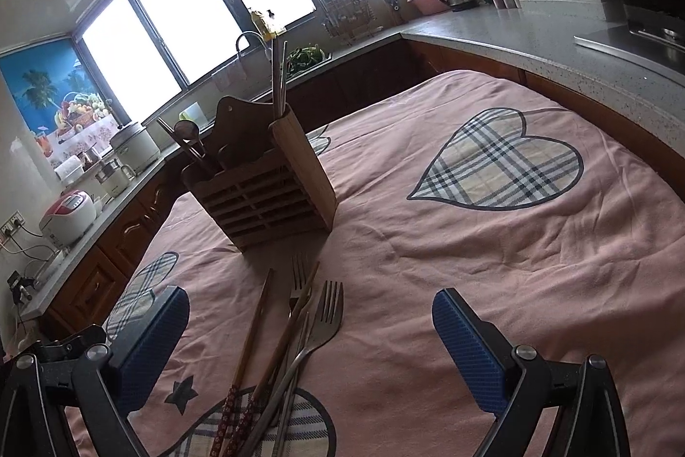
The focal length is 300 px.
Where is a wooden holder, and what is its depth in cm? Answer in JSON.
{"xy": [273, 190], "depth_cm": 32.9}
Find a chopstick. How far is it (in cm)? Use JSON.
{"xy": [228, 410], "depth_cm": 19.6}
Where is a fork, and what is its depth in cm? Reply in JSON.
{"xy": [327, 320], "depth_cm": 23.9}
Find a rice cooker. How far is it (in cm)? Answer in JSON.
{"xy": [68, 218], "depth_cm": 104.1}
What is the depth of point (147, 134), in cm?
169.8
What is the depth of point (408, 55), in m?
1.182
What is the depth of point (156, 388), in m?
0.248
